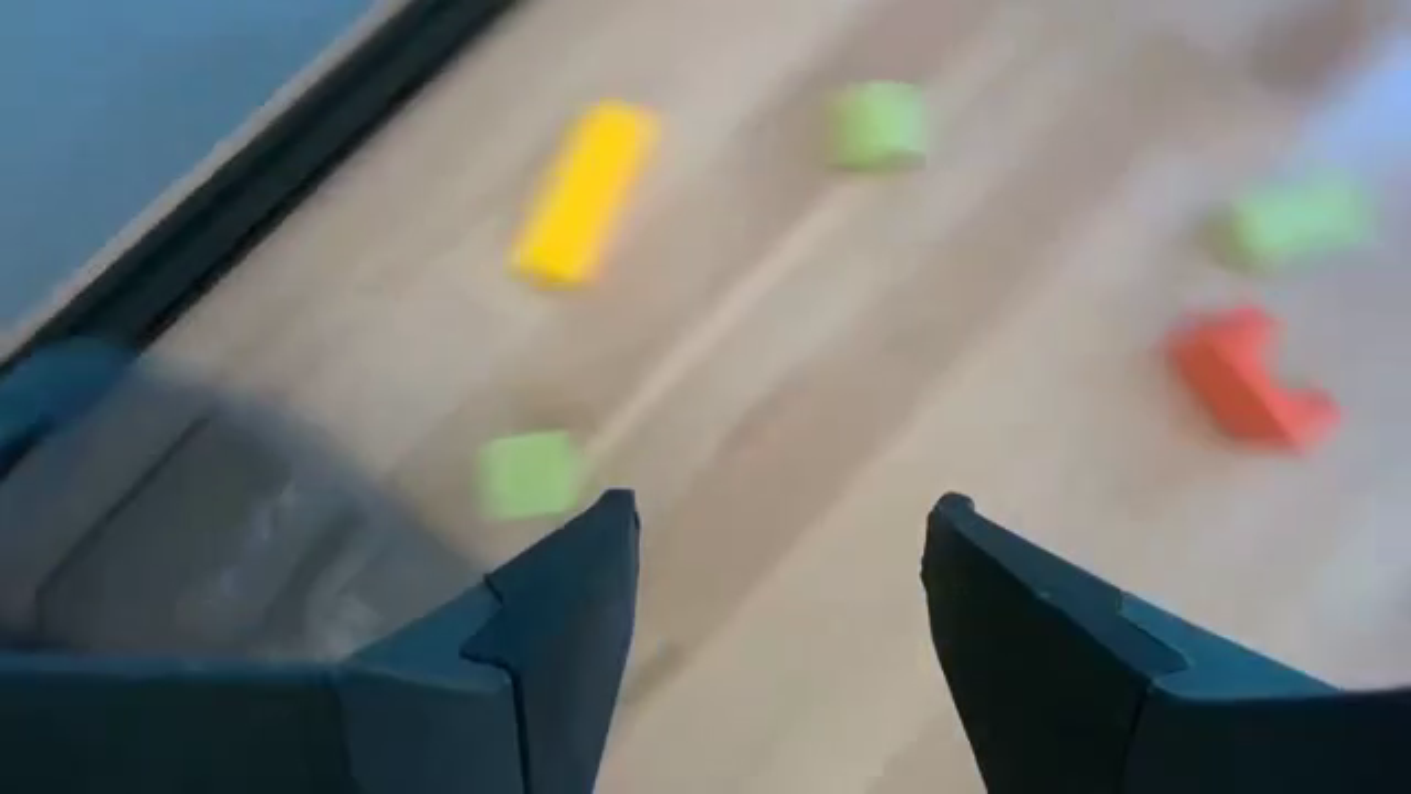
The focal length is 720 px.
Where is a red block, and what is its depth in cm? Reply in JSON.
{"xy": [1271, 415], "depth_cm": 30.6}
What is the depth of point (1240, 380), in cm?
30.7
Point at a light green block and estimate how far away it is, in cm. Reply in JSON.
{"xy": [1301, 219], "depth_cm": 34.3}
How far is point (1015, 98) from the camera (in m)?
0.33
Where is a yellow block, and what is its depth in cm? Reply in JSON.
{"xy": [600, 162], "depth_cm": 28.7}
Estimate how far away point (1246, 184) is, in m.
0.34
